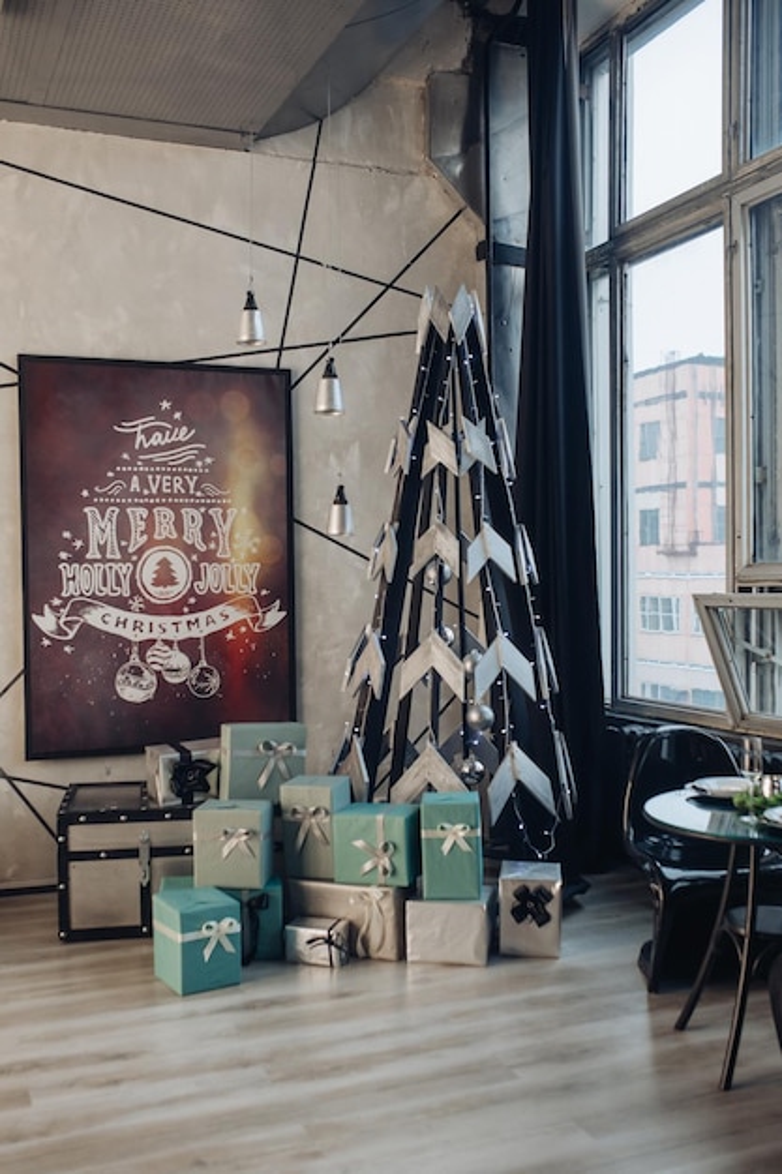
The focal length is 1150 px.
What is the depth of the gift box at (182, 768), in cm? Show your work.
Opposite edges: (145, 772), (218, 772)
Actual span ≈ 27.4 cm
Span in the image = 218 − 145 = 73 px
Distance from the camera = focal length × actual span ÷ span in the image = 1150 × 27.4 ÷ 73 = 431.6 cm
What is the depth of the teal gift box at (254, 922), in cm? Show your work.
Opposite edges: (271, 880), (270, 961)
Actual span ≈ 26.8 cm
Span in the image = √((271 − 270)² + (961 − 880)²) = 81 px
Distance from the camera = focal length × actual span ÷ span in the image = 1150 × 26.8 ÷ 81 = 380.5 cm
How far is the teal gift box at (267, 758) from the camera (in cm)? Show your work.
Opposite edges: (219, 763), (306, 763)
Actual span ≈ 31.5 cm
Span in the image = 306 − 219 = 87 px
Distance from the camera = focal length × actual span ÷ span in the image = 1150 × 31.5 ÷ 87 = 416.4 cm
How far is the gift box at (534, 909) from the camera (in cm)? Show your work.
Opposite edges: (530, 861), (530, 958)
Actual span ≈ 31.3 cm
Span in the image = 958 − 861 = 97 px
Distance from the camera = focal length × actual span ÷ span in the image = 1150 × 31.3 ÷ 97 = 371.1 cm
